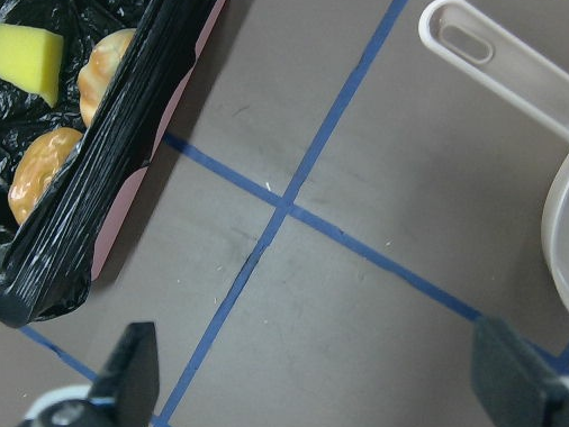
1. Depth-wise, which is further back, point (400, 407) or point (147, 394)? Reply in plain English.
Depth comparison of point (400, 407) and point (147, 394): the farther is point (400, 407).
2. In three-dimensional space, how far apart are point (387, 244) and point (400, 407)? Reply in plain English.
A string stretched from point (387, 244) to point (400, 407) would measure 13.3 cm.
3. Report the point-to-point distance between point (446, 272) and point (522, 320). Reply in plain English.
The segment joining point (446, 272) and point (522, 320) has a length of 6.5 cm.
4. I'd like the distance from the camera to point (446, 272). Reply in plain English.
Point (446, 272) appears at a camera distance of 40.6 cm.
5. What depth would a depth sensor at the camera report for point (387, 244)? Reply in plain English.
The estimated depth of point (387, 244) from the camera is 41.3 cm.
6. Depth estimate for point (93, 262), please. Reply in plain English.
In this image, the depth of point (93, 262) is roughly 42.7 cm.
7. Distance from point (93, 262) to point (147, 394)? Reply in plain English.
The estimated distance from point (93, 262) to point (147, 394) is 31.9 cm.
